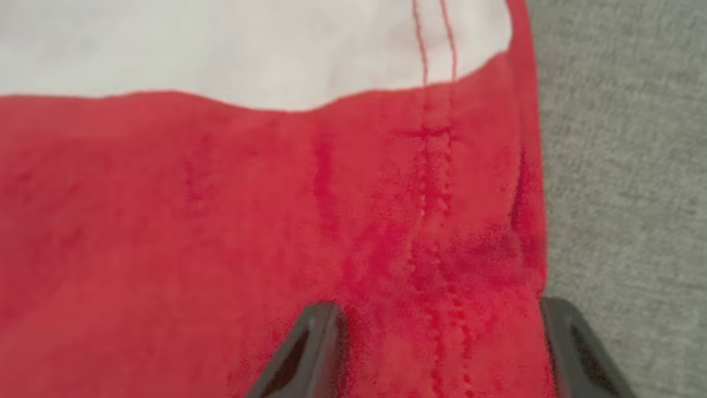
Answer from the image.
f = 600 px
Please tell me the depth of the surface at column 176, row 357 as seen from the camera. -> around 97 mm
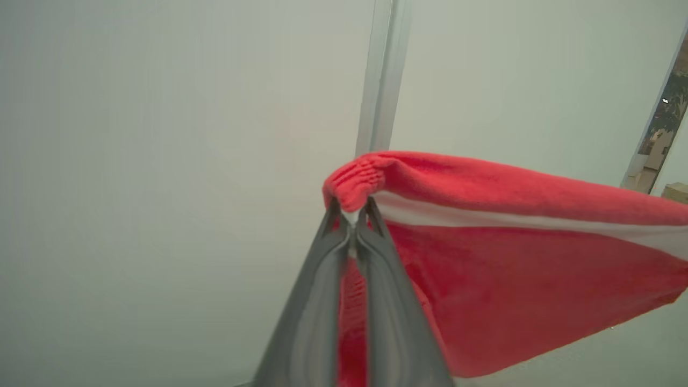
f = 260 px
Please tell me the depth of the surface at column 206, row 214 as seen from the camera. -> around 441 mm
